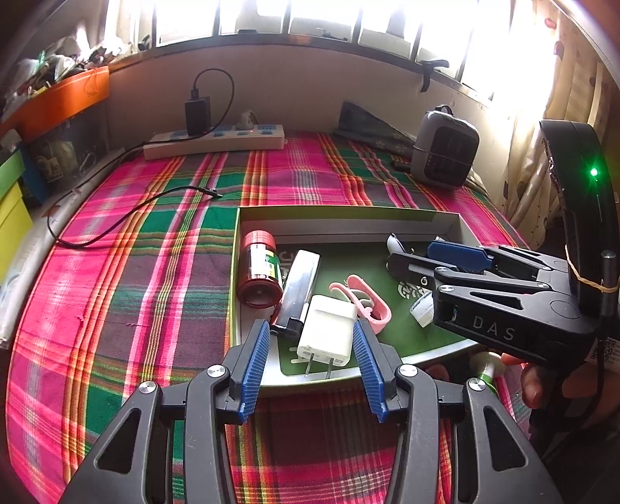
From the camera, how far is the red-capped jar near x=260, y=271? 15.3 centimetres
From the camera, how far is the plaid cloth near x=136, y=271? 17.7 centimetres
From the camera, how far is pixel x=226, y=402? 6.7 centimetres
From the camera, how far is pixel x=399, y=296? 19.5 centimetres
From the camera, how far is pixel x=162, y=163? 31.5 centimetres
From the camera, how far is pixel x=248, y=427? 11.7 centimetres
